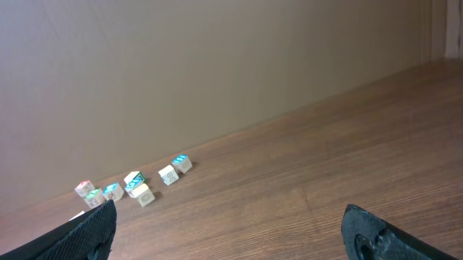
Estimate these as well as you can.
Report the depth value at the pale bird-marked cube @ (x=143, y=195). Roughly is fine. Answer in a sentence. The pale bird-marked cube @ (x=143, y=195) lies at roughly 48 cm from the camera.
Do we move right or left to line up with the pale bird-marked cube @ (x=143, y=195)? Answer in a sentence. From the hand's current position, the pale bird-marked cube @ (x=143, y=195) is to the left.
